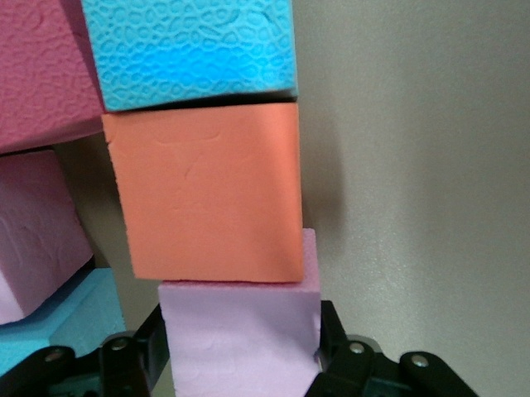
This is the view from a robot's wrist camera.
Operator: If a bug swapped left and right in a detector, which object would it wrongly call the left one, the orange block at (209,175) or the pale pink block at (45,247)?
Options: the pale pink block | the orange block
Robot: the orange block
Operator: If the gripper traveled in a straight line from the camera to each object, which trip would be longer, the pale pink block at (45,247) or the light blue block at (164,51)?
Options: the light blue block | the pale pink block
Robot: the pale pink block
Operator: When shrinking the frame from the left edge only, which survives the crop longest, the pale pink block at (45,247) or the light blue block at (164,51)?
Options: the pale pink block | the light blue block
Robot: the light blue block
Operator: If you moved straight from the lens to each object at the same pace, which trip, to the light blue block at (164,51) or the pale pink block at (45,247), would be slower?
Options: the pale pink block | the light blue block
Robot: the pale pink block
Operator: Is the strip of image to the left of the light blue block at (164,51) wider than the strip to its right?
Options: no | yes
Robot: no
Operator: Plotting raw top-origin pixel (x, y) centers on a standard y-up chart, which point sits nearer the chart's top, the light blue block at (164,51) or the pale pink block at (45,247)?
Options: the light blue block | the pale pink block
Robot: the pale pink block
